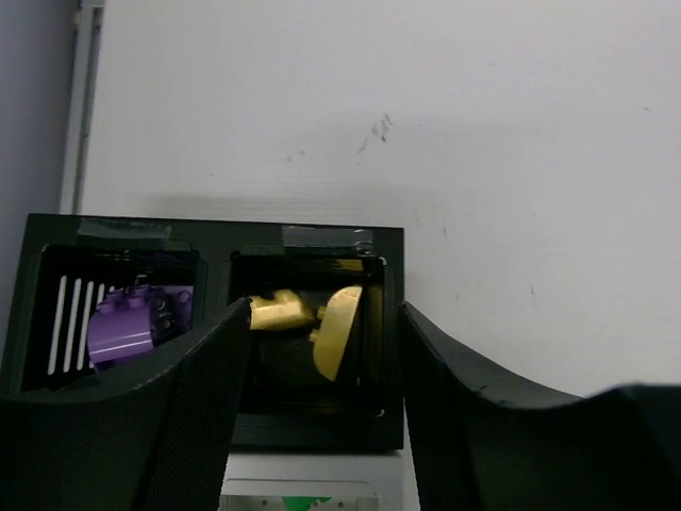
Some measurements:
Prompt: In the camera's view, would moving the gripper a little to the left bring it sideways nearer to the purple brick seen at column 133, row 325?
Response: yes

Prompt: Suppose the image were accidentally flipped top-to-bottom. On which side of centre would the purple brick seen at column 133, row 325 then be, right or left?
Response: left

